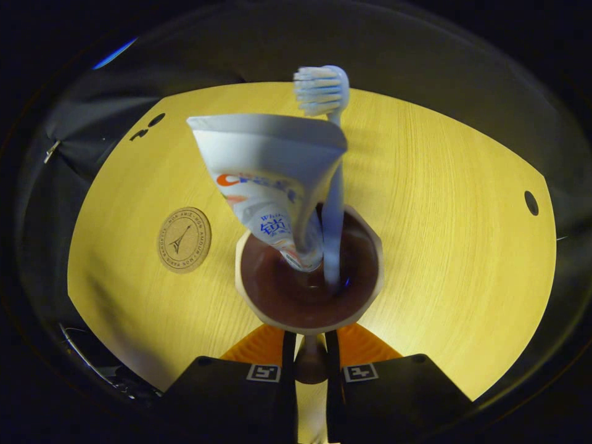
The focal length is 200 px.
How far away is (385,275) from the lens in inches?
7.11

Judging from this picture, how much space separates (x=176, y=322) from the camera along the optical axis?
0.628 feet

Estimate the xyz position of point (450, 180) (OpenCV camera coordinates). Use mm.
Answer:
(205, -65, 200)

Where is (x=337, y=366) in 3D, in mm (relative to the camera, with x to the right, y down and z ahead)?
(17, 72, 63)

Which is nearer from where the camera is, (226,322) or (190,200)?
(226,322)

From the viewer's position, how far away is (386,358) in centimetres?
6.4

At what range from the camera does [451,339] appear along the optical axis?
0.456 feet

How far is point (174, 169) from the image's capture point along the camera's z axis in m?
0.264

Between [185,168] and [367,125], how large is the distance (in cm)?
27.9

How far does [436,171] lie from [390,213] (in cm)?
10.6

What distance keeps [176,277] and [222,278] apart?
72 mm

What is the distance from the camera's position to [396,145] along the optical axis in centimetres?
22.6

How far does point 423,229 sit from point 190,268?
278 mm

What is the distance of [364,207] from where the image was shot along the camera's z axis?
8.12 inches

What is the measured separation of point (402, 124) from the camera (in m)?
0.236

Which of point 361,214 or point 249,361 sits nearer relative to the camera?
point 249,361

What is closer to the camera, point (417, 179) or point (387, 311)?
point (387, 311)

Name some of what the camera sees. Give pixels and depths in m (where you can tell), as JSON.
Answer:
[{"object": "beige cup", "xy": [282, 295]}, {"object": "round cork coaster", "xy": [185, 238], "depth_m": 0.223}, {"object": "white toothpaste tube", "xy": [269, 179]}, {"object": "pale toothbrush", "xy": [320, 91]}]
